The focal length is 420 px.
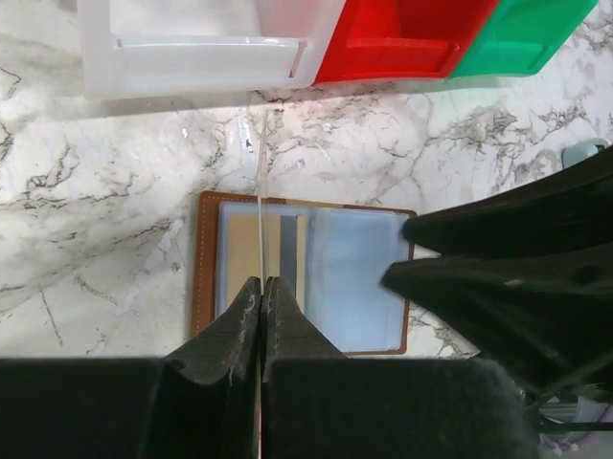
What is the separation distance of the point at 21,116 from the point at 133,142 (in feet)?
0.165

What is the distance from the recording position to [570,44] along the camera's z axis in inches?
18.24

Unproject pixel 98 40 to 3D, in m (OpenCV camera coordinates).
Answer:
(-0.081, -0.074, 0.158)

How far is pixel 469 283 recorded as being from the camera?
0.172 meters

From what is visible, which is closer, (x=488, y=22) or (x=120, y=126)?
(x=120, y=126)

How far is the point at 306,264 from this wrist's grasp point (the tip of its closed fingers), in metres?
0.116

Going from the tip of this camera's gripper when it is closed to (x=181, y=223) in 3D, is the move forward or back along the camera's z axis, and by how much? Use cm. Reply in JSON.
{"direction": "forward", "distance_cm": 7.9}

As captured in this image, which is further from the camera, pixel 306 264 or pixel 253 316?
pixel 306 264

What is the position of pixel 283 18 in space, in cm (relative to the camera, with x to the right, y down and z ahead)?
(-1.3, -11.7, 22.9)

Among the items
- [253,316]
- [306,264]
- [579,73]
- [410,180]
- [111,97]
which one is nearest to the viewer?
[253,316]

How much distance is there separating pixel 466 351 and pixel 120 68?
0.350 metres

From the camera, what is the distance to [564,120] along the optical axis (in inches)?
18.16

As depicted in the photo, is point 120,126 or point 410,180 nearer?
point 120,126

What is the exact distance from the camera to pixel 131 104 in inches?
8.30

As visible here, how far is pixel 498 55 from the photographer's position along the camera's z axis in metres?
0.316

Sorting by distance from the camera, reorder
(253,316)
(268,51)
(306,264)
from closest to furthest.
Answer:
(253,316), (268,51), (306,264)

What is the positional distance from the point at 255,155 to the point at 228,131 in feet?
0.071

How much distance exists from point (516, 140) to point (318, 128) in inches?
9.29

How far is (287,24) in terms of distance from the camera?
8.91 inches

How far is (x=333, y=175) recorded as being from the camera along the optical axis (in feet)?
0.939

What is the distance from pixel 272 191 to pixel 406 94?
0.466 ft

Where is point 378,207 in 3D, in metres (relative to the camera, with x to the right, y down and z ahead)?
(0.054, -0.017, 0.313)

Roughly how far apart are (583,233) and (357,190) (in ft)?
0.498

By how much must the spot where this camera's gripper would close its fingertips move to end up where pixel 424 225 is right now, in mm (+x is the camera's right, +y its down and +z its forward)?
(70, -23, 53)

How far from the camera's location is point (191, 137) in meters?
0.229

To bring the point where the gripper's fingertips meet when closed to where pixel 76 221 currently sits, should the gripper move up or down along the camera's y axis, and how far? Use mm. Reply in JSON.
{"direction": "up", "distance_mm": 25}

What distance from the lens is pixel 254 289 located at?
0.128 m
